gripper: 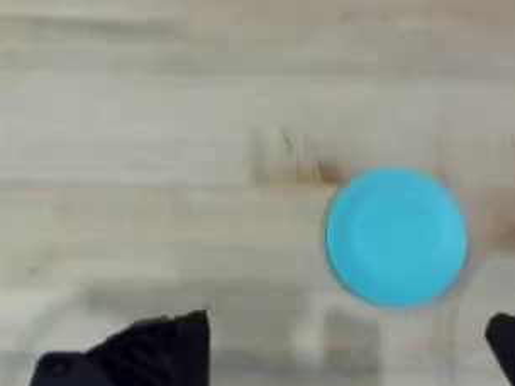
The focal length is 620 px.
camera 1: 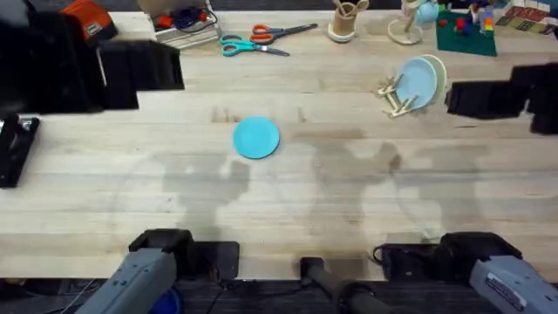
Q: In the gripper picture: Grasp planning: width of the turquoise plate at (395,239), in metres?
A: 0.12 meters
